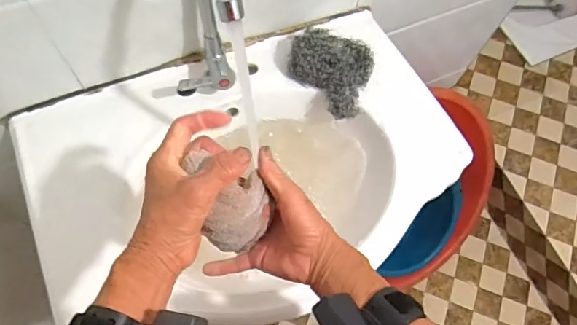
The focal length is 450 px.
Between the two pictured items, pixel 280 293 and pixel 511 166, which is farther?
pixel 511 166

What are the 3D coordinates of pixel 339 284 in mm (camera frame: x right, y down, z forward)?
(46, 108, 399)

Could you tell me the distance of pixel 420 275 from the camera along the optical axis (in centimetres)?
125.6

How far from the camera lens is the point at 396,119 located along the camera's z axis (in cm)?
67.0

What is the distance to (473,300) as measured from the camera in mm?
1281

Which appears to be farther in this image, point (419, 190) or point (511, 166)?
point (511, 166)

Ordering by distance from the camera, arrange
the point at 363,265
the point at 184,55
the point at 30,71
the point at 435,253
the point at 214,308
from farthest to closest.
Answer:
1. the point at 435,253
2. the point at 184,55
3. the point at 30,71
4. the point at 214,308
5. the point at 363,265

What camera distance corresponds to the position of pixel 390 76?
2.305ft

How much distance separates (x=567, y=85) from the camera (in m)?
1.34

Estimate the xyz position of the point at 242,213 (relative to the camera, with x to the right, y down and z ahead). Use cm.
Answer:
(-4.1, 4.4, 39.3)

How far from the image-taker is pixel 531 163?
1251 millimetres

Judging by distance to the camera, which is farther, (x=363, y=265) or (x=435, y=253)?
(x=435, y=253)

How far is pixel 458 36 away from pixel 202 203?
1.04 m

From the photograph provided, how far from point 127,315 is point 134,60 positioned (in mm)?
425

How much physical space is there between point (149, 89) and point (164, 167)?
339mm

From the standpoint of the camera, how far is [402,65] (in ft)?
2.35

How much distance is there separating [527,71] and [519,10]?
1.551ft

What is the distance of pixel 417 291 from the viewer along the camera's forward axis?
1274 mm

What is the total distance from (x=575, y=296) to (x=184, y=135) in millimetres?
1200

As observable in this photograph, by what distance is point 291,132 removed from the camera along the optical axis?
720 millimetres

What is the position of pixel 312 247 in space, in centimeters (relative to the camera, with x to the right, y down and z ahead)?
(2.2, 7.9, 41.8)

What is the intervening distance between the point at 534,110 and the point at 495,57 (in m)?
0.20

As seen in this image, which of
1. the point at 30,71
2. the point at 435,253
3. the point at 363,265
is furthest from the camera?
the point at 435,253
